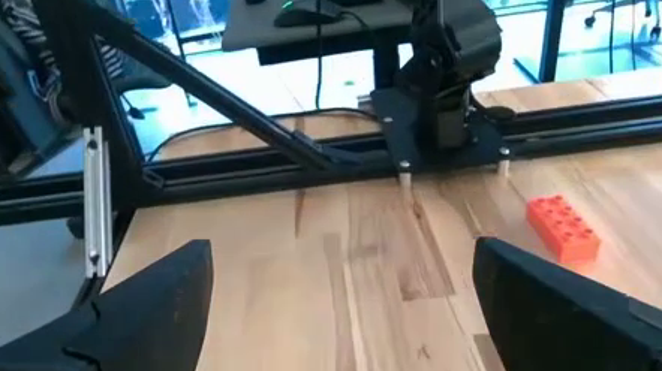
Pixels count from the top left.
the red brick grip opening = 4.1 centimeters
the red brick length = 7.6 centimeters
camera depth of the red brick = 41.0 centimeters
